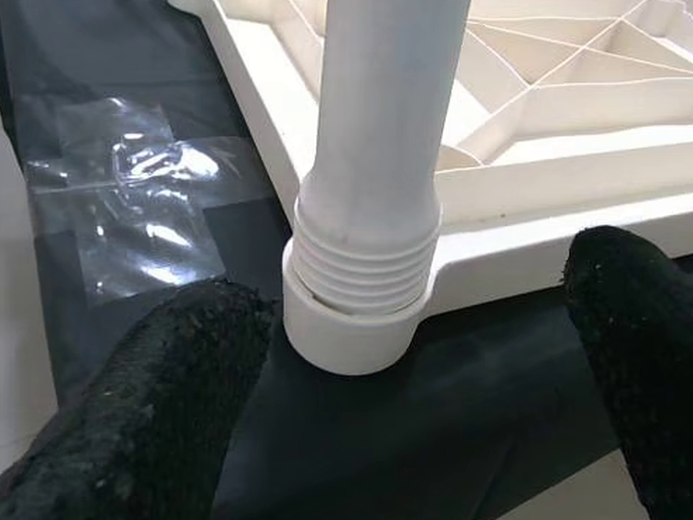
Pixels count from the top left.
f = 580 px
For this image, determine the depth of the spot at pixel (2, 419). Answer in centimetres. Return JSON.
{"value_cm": 88.5}
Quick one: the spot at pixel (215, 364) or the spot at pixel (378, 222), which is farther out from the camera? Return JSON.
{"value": "spot at pixel (378, 222)"}
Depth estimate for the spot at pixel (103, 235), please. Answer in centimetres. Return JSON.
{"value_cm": 26.9}
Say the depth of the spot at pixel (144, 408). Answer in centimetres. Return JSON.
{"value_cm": 6.3}
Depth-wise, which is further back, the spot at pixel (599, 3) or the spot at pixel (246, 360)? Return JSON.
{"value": "spot at pixel (599, 3)"}
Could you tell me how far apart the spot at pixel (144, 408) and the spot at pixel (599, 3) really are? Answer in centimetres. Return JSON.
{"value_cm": 61.8}
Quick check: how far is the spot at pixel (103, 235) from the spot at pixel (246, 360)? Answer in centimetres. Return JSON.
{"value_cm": 19.9}
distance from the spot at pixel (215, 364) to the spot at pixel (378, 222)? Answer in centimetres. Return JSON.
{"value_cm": 10.6}
